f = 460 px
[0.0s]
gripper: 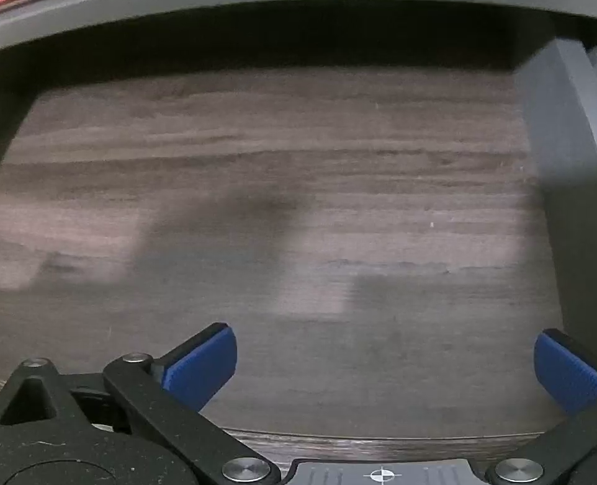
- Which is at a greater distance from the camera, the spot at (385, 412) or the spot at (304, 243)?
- the spot at (304, 243)
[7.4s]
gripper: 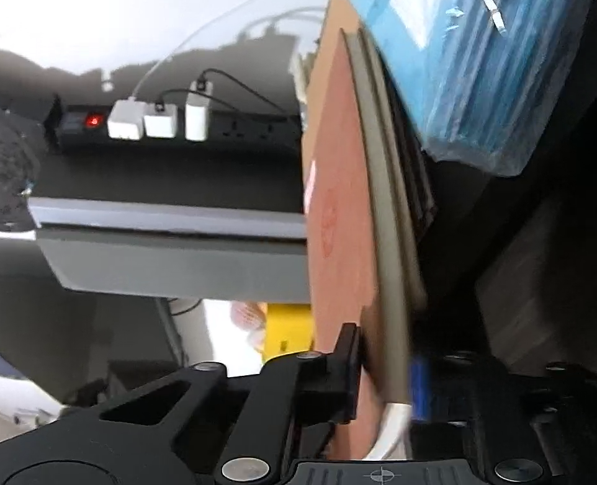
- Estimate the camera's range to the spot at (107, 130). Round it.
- 59 cm
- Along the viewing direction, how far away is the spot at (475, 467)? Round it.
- 6 cm
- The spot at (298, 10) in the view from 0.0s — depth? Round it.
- 41 cm
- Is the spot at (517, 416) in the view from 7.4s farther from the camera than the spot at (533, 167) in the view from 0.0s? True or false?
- false
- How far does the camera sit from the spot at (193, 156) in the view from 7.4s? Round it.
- 64 cm
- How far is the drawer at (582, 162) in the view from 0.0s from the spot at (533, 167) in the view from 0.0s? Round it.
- 8 cm
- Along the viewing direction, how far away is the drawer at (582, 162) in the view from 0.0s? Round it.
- 21 cm
